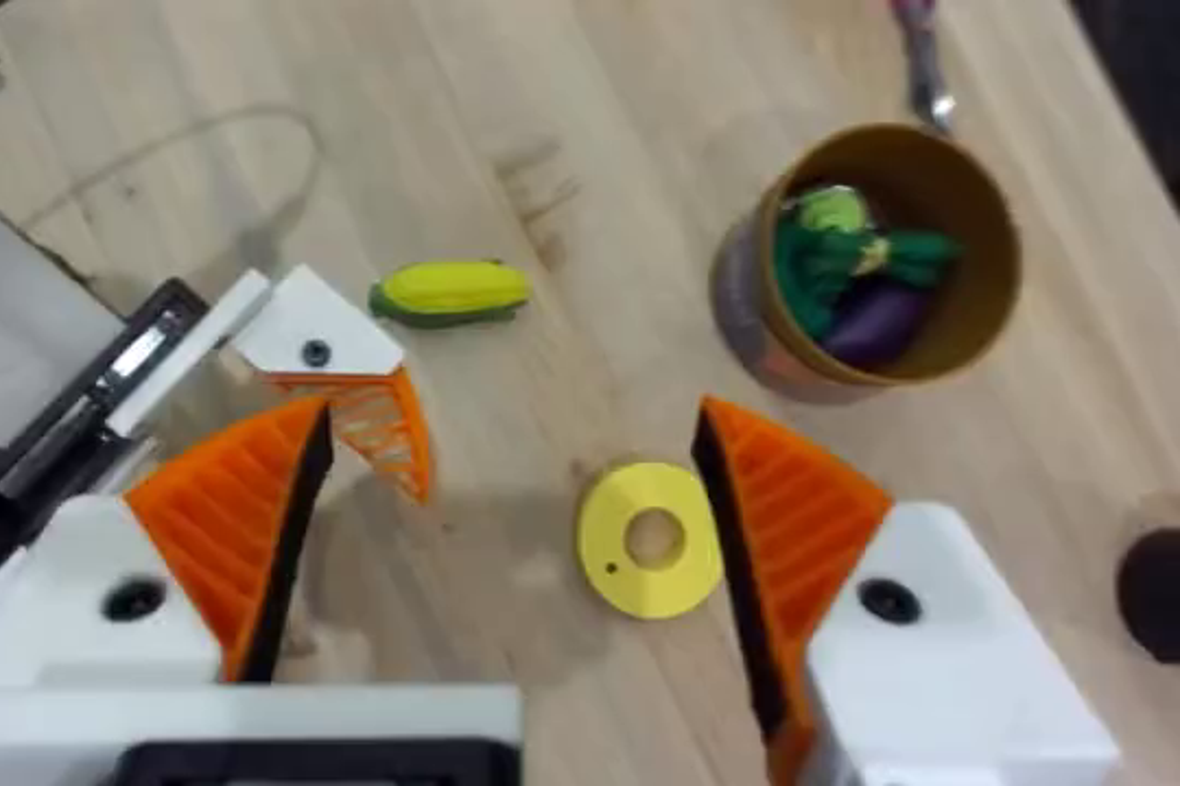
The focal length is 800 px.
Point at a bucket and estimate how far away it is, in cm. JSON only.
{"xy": [886, 263], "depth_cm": 43.3}
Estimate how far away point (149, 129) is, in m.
0.468
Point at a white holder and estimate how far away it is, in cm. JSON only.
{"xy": [311, 346], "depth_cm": 29.2}
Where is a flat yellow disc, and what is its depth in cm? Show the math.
Position in the image: (650, 536)
Endpoints: (628, 465), (666, 615)
Size in pixels = sqrt((666 - 628)^2 + (615 - 465)^2) = 155 px
Actual size ≈ 8.8 cm
Depth = focal length * actual size / size in pixels = 800 * 8.8 / 155 = 45.4 cm
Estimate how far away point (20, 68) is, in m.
0.464
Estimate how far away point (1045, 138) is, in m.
0.526
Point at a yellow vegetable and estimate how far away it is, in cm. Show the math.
Position in the image: (453, 289)
Endpoints: (370, 297), (531, 291)
Size in pixels = sqrt((531 - 370)^2 + (297 - 291)^2) = 161 px
Actual size ≈ 9.2 cm
Depth = focal length * actual size / size in pixels = 800 * 9.2 / 161 = 45.7 cm
